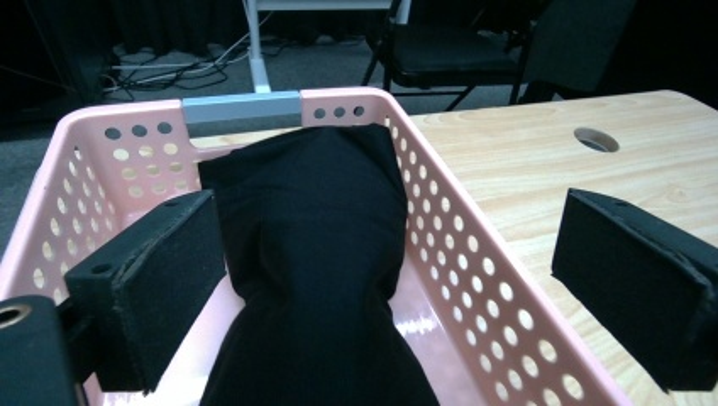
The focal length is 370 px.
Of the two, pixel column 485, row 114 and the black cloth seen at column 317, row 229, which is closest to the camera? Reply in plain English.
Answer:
That would be the black cloth seen at column 317, row 229.
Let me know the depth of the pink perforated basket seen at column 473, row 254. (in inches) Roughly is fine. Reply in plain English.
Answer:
Around 8 inches.
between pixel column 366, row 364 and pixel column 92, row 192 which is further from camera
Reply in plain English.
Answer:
Pixel column 92, row 192 is deeper.
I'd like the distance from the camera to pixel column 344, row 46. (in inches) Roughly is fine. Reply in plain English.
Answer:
84 inches from the camera.
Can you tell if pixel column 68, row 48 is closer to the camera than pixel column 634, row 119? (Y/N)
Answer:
N
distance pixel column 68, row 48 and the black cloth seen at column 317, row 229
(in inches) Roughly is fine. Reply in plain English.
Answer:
That's roughly 59 inches.
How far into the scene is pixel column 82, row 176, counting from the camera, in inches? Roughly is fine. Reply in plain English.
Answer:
9 inches from the camera.
